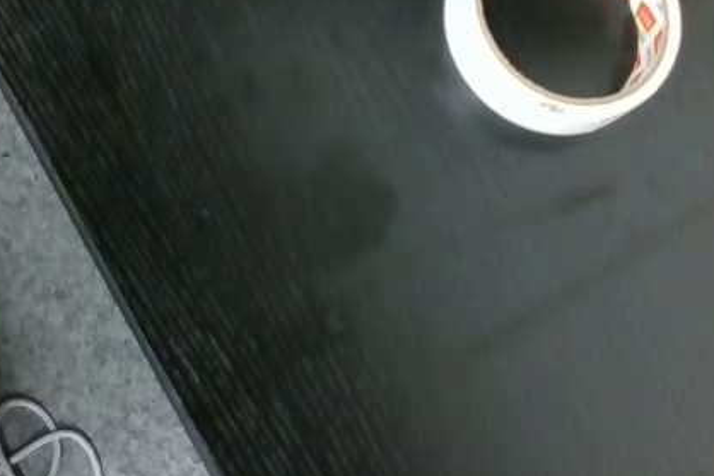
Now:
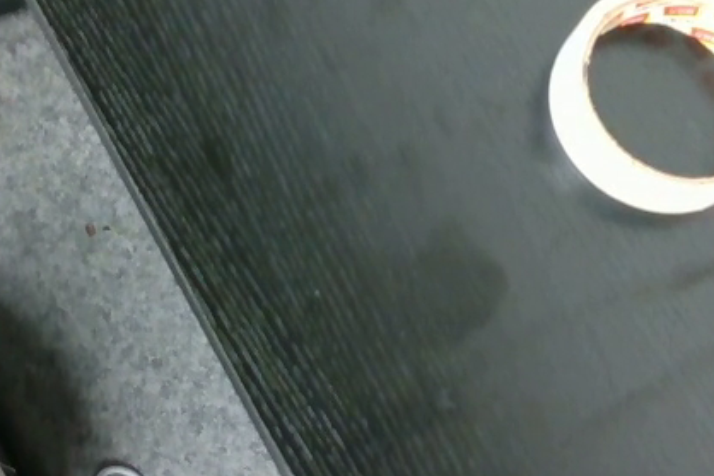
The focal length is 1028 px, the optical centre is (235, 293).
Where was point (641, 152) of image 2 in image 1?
[533, 73]
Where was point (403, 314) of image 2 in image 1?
[294, 235]
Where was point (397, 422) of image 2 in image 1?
[285, 344]
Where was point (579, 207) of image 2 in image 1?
[472, 127]
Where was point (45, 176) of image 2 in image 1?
out of view
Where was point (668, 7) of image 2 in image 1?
out of view
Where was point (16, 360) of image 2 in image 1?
out of view
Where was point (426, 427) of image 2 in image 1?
[314, 348]
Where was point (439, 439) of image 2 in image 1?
[328, 360]
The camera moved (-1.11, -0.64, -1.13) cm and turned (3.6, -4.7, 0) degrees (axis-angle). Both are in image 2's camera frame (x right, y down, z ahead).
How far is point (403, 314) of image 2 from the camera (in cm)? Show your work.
In image 1: (294, 235)
Lens distortion: small
Without the rotation = (294, 235) rotated by (-3.6, 4.7, 0) degrees = (379, 299)
Disparity in x = 379 - 403 = -24 px
Pixels from centre = 379 - 235 = 144 px
Depth = (focal length · move right - pixels from centre · move ahead) / disparity = (1028 · (-1.11) - 144 · (-1.13)) / (-24) = (-1141.08 - (-162.72)) / (-24) = -978.36 / (-24) = 40.8 cm
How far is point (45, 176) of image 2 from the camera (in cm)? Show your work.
In image 1: out of view, so can't triangulate
Depth ≈ 113.9 cm
